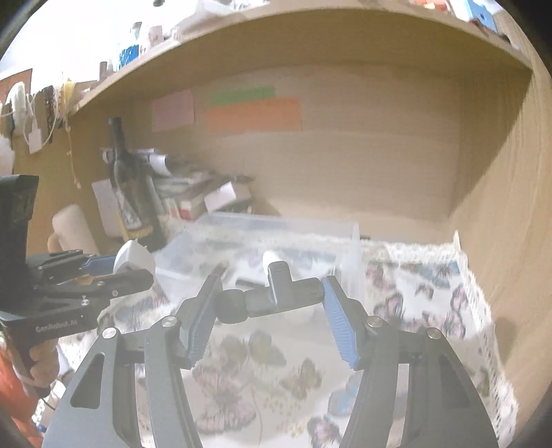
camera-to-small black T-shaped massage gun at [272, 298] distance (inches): 4.2
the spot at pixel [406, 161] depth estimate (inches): 12.6
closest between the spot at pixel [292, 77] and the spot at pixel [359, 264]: spot at pixel [359, 264]
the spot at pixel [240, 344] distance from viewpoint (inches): 8.6
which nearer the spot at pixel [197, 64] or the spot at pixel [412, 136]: spot at pixel [197, 64]
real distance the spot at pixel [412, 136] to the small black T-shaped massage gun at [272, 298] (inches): 14.6
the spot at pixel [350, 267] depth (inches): 12.0
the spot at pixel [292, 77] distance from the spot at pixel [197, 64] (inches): 6.6
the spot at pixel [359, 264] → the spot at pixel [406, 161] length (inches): 9.5
